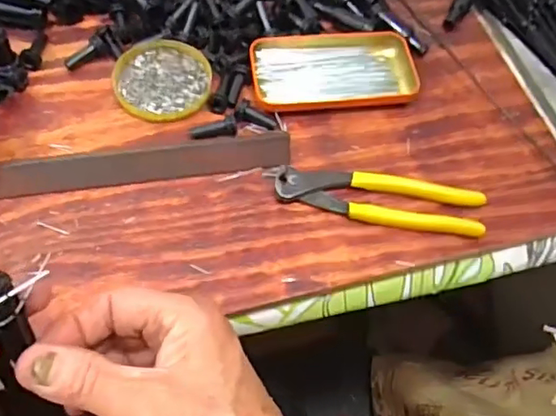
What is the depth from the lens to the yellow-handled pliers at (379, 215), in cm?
45.2
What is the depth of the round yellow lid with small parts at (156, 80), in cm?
49.9
